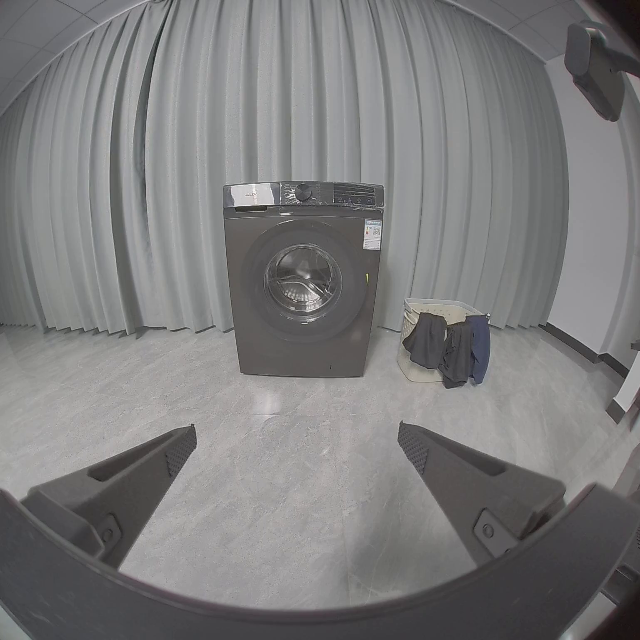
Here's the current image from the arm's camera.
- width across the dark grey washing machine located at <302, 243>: 57.6 centimeters
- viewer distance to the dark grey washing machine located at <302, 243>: 74.1 centimeters
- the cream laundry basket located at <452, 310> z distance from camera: 101.1 centimeters
